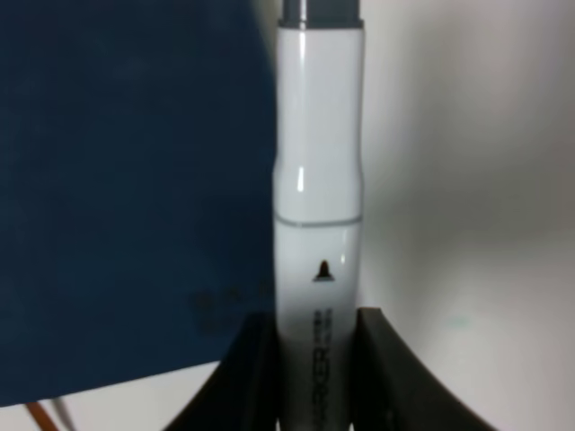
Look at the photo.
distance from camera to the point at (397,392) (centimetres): 8.5
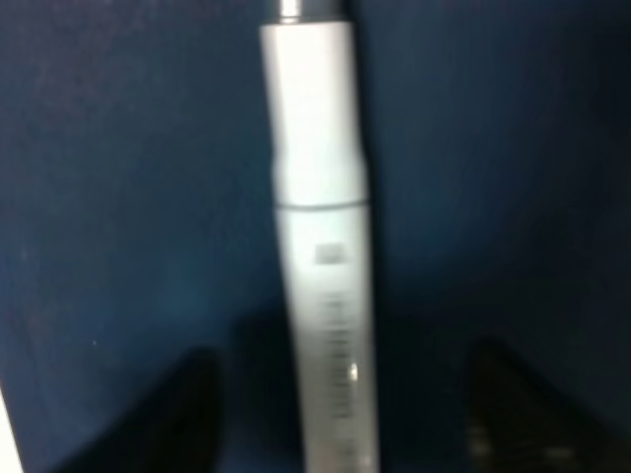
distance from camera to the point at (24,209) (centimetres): 12.7
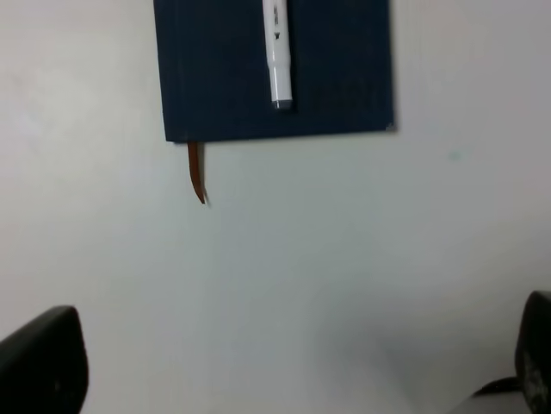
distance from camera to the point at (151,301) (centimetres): 37.5
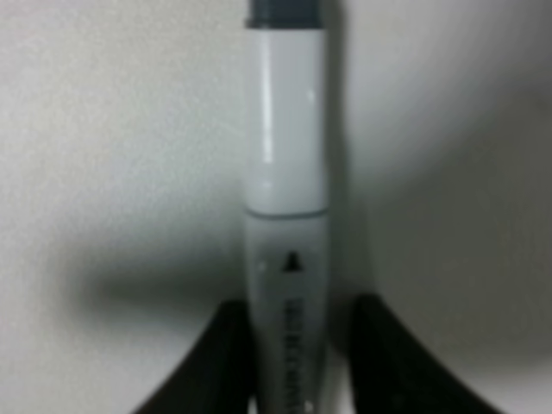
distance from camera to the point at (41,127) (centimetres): 10.2
